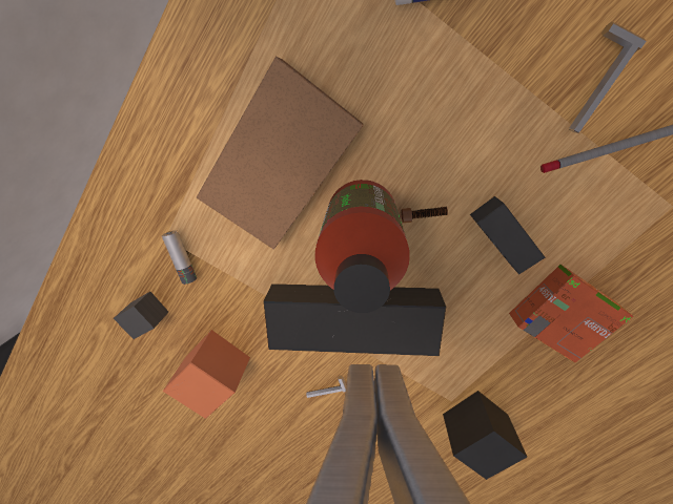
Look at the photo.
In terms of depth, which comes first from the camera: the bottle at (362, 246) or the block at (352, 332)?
bottle

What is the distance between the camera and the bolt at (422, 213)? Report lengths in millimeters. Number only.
291

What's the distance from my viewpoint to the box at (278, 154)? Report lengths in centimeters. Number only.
26.6

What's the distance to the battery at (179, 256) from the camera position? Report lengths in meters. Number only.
0.319

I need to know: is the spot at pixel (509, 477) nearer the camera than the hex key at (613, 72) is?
No

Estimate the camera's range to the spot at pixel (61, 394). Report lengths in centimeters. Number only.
42.5

